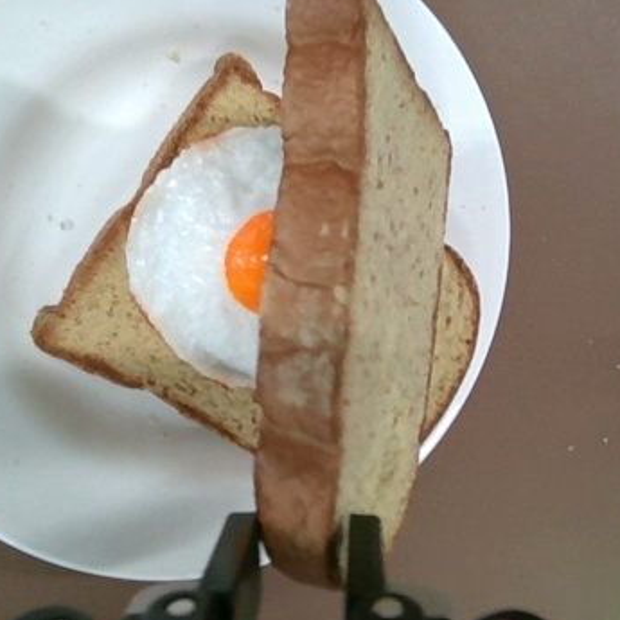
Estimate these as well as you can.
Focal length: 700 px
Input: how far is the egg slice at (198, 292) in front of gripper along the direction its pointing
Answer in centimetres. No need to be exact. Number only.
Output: 7
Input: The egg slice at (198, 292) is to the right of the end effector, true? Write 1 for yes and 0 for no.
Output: 0
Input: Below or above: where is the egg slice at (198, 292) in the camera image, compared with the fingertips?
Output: above
